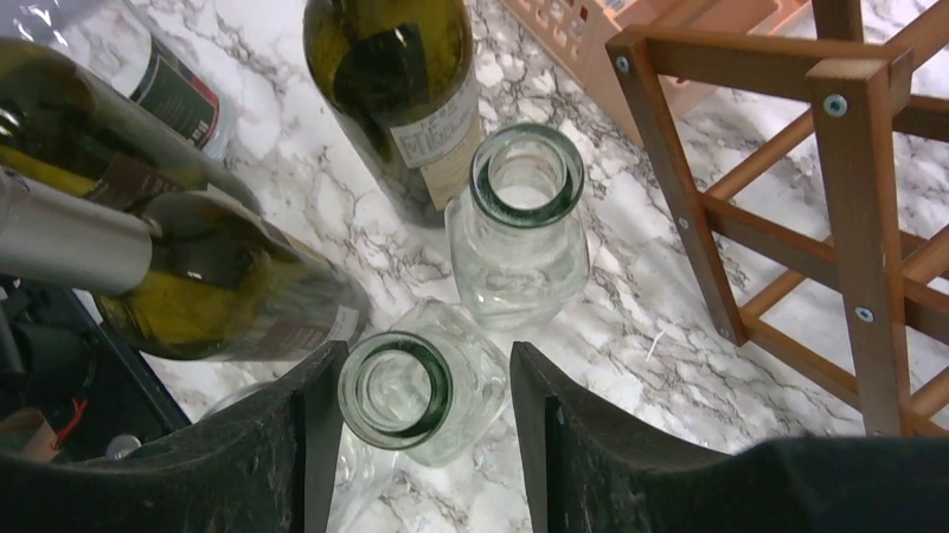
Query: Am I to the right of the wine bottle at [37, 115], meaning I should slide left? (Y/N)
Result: Y
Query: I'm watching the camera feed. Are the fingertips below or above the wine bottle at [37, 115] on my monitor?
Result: Below.
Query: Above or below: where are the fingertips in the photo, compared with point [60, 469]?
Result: Above.
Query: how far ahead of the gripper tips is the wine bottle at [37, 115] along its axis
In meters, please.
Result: Approx. 0.124 meters.
